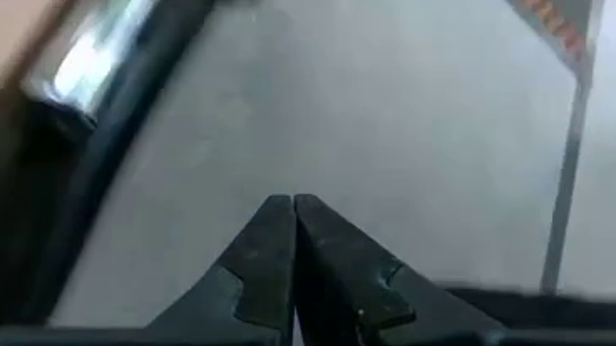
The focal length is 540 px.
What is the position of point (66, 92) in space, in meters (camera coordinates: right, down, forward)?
(-0.040, -0.013, 0.084)

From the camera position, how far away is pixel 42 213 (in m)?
0.083

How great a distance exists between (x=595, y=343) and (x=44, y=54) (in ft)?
0.269

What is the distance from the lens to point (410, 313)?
0.065 m

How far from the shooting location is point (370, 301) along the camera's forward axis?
0.068 metres

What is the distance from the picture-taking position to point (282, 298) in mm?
67

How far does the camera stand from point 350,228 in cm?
9.1

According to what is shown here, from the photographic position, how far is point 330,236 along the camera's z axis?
0.087 metres

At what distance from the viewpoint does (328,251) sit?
82 mm

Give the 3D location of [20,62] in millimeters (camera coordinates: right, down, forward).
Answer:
(-46, -18, 81)

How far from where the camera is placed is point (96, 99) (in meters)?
0.087

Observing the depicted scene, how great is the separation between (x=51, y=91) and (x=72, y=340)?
0.198 ft

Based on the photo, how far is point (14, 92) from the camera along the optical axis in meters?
0.080

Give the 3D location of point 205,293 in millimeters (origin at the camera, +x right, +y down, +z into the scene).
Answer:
(-13, 14, 66)
